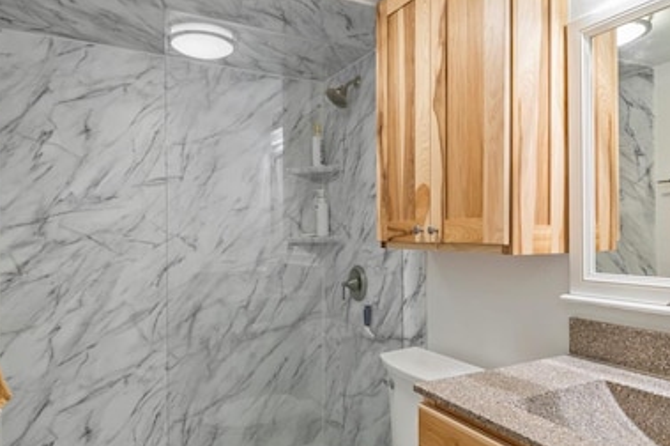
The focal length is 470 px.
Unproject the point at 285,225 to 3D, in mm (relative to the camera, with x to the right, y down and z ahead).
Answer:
(-217, 17, 2099)

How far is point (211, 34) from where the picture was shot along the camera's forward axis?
200cm

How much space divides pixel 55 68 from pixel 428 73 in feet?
6.05

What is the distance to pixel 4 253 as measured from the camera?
224cm

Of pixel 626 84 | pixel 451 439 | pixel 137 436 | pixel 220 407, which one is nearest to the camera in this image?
pixel 451 439

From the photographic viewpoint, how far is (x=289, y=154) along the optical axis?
210 cm

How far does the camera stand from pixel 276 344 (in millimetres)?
2079

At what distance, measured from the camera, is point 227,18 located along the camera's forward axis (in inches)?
82.1

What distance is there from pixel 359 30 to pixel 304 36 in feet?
0.82

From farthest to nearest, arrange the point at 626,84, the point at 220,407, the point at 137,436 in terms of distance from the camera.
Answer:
the point at 137,436 → the point at 220,407 → the point at 626,84

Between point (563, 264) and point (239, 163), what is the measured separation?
4.45ft

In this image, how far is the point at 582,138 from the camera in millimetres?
1392

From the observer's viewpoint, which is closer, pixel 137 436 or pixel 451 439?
pixel 451 439

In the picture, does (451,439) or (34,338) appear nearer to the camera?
(451,439)

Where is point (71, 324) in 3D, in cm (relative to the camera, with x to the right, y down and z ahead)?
(-130, 51, 234)

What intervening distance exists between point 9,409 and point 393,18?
246 centimetres

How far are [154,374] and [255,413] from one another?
0.75 m

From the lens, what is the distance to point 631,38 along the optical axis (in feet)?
4.30

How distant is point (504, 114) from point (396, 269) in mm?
964

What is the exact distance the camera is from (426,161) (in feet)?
5.37

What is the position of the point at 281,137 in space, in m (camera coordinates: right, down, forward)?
(-0.23, -0.37, 2.09)

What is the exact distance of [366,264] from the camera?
2264mm

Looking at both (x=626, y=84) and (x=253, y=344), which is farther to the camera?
(x=253, y=344)
